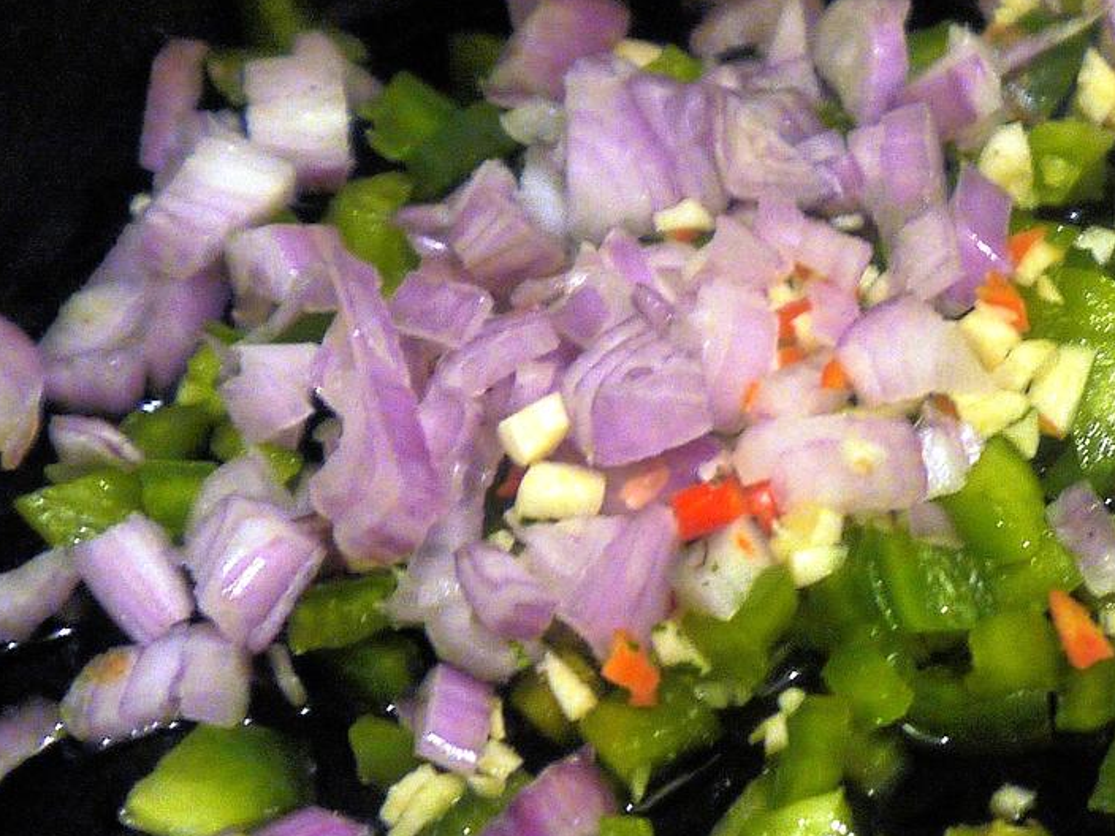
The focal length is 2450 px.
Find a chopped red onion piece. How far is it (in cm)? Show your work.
Location: (837, 463)
Endpoints: (734, 453), (925, 471)
Size in pixels = sqrt((925 - 734)^2 + (471 - 453)^2) = 192 px
True size: about 1.8 cm
Distance from the camera = focal length * true size / size in pixels = 2450 * 1.8 / 192 = 23.0 cm
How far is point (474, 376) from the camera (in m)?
0.24
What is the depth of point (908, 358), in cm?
24.0
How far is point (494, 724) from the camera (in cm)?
23.2
